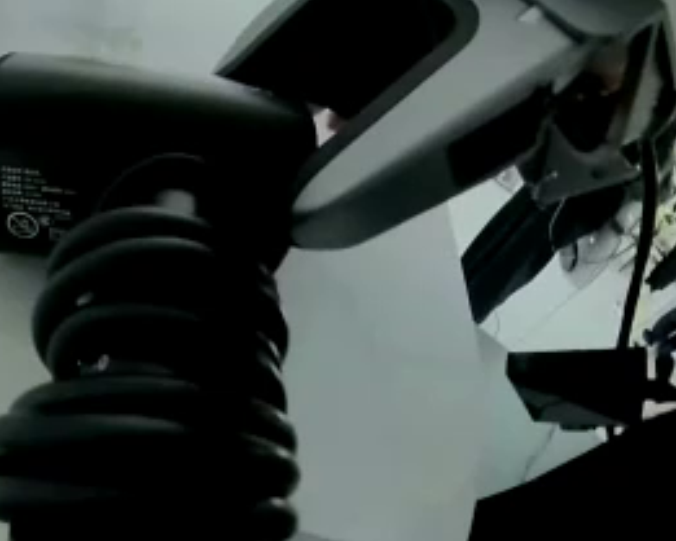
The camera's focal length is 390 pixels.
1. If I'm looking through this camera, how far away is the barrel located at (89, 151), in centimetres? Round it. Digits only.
10
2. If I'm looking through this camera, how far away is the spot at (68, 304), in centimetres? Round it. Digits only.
8
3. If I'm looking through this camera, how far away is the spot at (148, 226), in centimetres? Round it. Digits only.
9
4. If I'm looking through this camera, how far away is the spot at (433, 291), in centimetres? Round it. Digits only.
24
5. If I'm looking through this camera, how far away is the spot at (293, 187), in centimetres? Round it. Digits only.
12
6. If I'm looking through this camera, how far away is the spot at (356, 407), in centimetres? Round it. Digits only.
17
